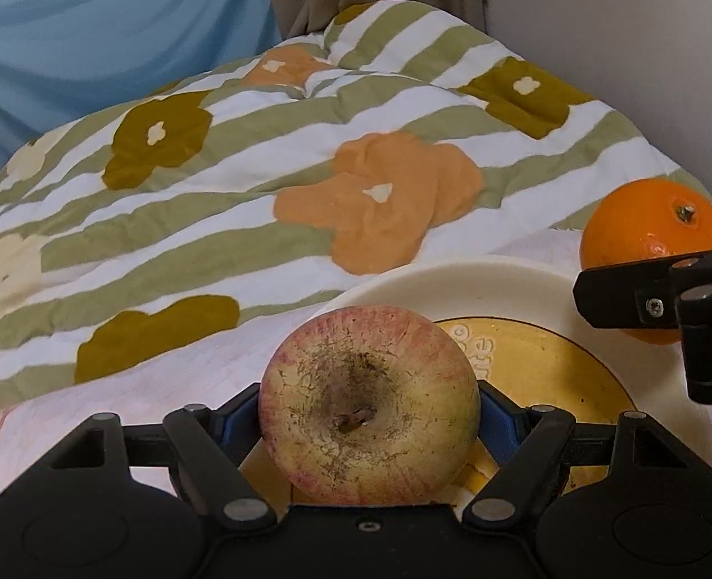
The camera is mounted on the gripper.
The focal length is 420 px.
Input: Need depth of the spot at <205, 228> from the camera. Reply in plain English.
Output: I'd estimate 0.553 m.
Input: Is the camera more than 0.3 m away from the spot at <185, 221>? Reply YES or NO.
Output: YES
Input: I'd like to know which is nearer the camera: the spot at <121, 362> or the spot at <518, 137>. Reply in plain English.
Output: The spot at <121, 362> sits closer.
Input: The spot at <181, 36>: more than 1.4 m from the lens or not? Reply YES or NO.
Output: NO
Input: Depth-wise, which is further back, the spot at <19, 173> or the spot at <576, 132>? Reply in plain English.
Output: The more distant is the spot at <19, 173>.
